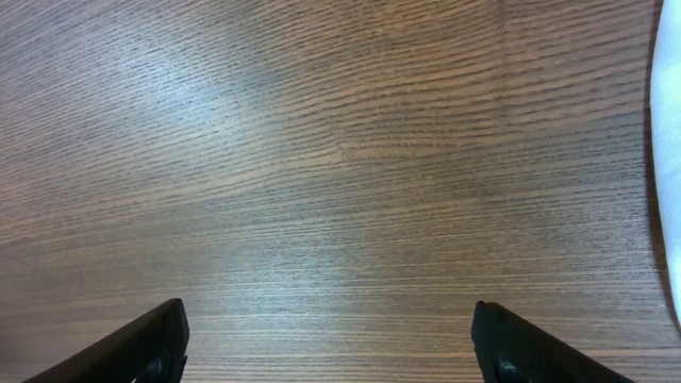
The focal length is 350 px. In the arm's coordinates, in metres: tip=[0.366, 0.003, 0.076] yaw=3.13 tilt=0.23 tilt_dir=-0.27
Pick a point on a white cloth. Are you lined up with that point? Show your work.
White cloth: at (665, 83)
Where the gripper would land: (375, 198)
Offset right in the picture ≈ 0.106 m
Offset up in the picture ≈ 0.058 m
Picture right, in the arm's axes = (cos(yaw), sin(yaw)) = (cos(3.13), sin(3.13)) = (-1.000, 0.012)
Picture up, in the arm's axes = (-sin(yaw), cos(yaw)) = (-0.012, -1.000)
Move = offset right * picture right + offset up * picture up = 0.106 * (-1.000, 0.012) + 0.058 * (-0.012, -1.000) = (-0.107, -0.057) m
Goal = tip + move = (0.366, 0.003) + (-0.107, -0.057) = (0.259, -0.054) m
Length of the move = sqrt((-0.107)^2 + (-0.057)^2) = 0.121 m
Lined up (within 0.02 m)? 0.121 >= 0.02, so no
